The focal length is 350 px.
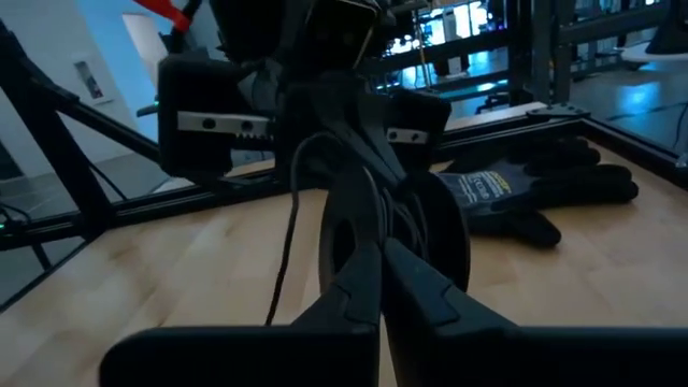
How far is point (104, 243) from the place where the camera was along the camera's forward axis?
0.513 m

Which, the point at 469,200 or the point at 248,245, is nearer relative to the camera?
the point at 469,200

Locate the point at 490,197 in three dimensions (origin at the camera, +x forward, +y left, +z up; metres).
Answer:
(0.332, -0.137, -0.002)

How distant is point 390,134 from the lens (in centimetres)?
24.6

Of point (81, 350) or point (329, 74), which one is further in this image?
point (81, 350)

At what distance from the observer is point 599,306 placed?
223 mm

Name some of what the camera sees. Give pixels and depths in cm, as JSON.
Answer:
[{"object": "glove", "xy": [528, 194], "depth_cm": 32.3}, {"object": "disc", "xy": [431, 232], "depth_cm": 14.4}]

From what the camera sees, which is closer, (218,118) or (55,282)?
(218,118)

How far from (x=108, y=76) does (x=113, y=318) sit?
15.628 ft

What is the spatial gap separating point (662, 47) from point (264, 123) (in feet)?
5.321

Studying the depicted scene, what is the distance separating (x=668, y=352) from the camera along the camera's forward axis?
35 millimetres

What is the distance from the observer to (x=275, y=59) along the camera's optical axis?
0.702ft

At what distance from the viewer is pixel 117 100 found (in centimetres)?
415.4

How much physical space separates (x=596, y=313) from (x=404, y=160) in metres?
0.157

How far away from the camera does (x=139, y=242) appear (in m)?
0.488

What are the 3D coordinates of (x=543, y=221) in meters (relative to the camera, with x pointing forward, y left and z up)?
(0.291, -0.165, -0.023)

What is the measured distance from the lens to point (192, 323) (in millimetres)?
307

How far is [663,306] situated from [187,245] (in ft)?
1.499
